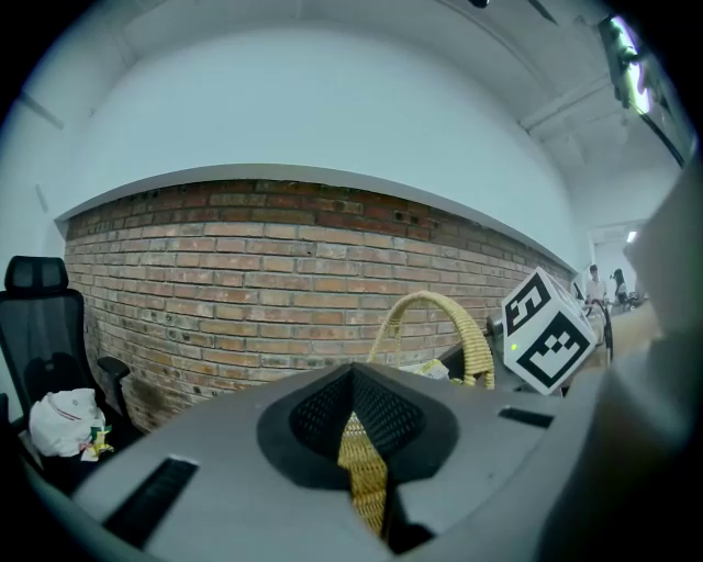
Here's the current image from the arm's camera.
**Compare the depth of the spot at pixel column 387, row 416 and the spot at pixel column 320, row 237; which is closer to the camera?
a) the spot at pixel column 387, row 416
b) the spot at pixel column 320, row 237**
a

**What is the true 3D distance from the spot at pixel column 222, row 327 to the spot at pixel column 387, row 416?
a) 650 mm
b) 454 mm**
a

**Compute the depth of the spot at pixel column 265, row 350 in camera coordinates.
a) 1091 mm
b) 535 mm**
b

